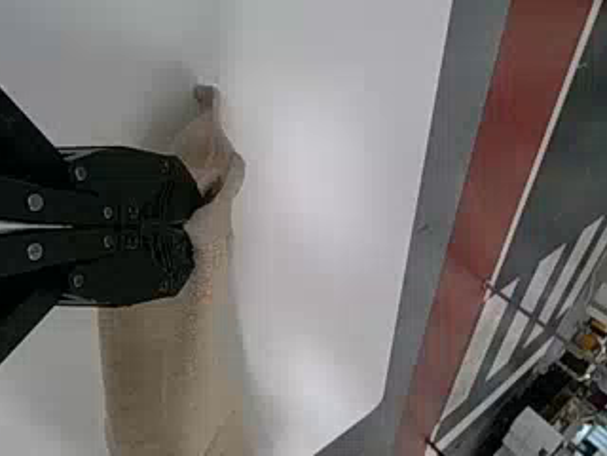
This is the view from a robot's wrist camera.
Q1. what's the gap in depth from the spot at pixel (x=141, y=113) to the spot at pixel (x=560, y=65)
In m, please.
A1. 1.98 metres

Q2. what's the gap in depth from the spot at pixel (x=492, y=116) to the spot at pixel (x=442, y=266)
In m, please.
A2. 0.63 metres

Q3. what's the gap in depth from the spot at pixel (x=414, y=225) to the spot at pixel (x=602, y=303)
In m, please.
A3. 3.89 metres

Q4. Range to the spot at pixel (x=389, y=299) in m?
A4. 0.78 metres

